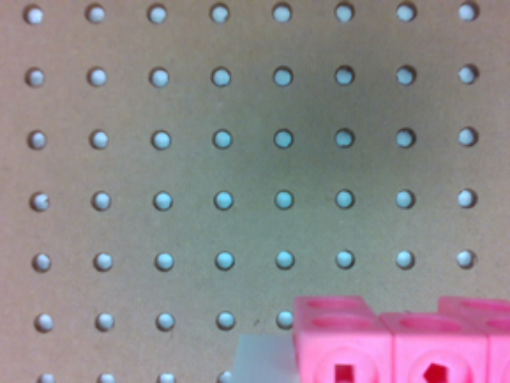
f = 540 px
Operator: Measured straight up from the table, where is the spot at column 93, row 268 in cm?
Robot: 0.0 cm
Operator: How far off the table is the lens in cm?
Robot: 20.9 cm
